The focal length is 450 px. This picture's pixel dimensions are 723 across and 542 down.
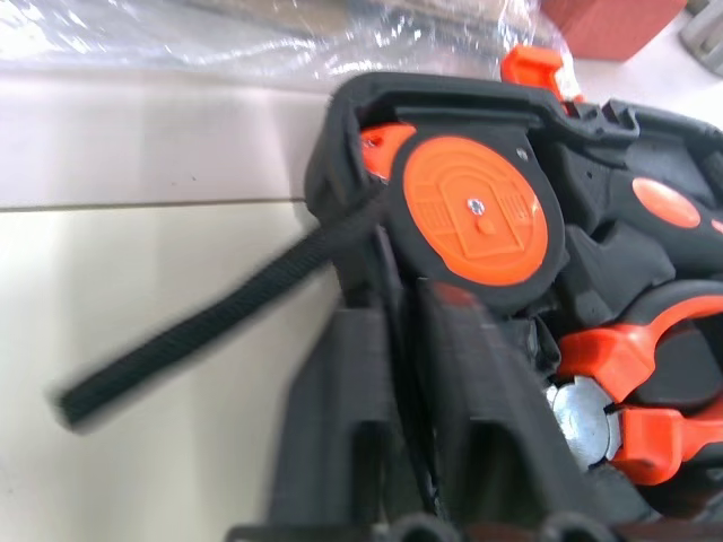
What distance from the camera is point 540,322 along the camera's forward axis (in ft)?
0.40

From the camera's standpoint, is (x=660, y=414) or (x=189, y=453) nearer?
(x=189, y=453)

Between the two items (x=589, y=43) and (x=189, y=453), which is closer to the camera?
(x=189, y=453)

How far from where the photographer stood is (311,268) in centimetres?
8.4

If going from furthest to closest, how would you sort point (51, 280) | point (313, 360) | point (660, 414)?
1. point (660, 414)
2. point (51, 280)
3. point (313, 360)

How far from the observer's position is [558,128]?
157 millimetres

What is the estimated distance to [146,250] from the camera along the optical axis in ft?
0.36

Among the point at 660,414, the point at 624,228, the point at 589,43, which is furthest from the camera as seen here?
the point at 589,43

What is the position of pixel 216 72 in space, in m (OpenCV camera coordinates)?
(-0.048, -0.066, 0.144)

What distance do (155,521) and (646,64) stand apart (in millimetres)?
451

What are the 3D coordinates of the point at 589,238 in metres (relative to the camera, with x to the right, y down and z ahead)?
(0.071, -0.011, 0.139)

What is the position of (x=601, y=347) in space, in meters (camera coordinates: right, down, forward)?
(0.066, 0.021, 0.122)

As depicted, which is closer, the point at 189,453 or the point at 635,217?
the point at 189,453

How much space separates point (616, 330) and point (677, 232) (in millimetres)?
56

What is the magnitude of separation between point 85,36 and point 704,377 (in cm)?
22.0

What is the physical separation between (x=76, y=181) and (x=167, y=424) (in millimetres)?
66

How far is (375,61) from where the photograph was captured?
0.18m

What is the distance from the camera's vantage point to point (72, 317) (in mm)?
96

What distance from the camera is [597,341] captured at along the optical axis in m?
0.12

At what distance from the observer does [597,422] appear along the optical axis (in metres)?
0.11

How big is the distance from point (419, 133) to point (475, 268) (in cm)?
4.2

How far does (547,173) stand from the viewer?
15.5 cm

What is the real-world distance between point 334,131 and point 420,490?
81 millimetres
